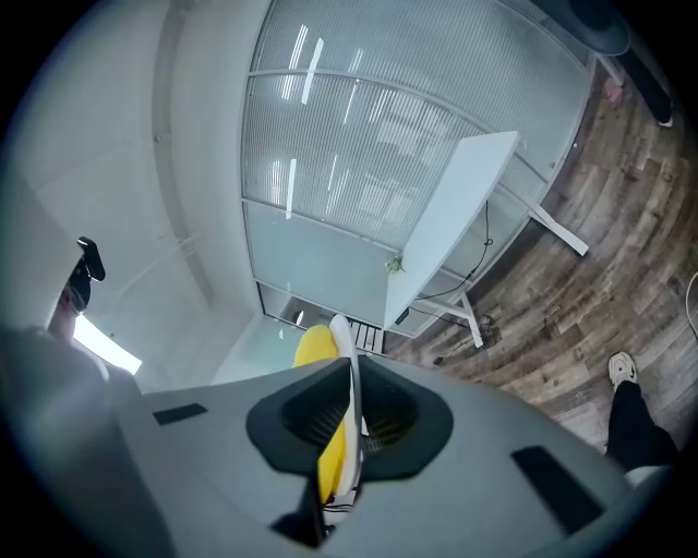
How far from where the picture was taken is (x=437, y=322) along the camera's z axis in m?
1.827

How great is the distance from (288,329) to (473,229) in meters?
3.037

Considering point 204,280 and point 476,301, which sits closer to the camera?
point 476,301

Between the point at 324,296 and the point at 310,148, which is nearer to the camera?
the point at 310,148

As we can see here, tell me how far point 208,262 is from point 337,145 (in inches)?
105.88

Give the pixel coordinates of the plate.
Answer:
(346, 349)

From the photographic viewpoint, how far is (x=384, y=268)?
1564 millimetres

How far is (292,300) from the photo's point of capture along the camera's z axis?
129.72 inches

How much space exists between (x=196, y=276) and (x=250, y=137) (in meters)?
2.496

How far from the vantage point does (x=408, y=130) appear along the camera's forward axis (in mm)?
830

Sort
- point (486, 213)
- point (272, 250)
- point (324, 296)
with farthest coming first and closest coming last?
point (324, 296) → point (272, 250) → point (486, 213)

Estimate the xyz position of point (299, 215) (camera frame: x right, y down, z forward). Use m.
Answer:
(-0.458, -0.568, 1.417)

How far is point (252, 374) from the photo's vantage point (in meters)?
2.213

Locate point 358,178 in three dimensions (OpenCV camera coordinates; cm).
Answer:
(6.5, -74.1, 112.0)

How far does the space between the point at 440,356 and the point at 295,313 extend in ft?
8.555

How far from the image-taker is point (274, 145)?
3.463 feet

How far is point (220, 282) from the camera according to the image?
255.8 cm

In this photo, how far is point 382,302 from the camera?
186.2 centimetres
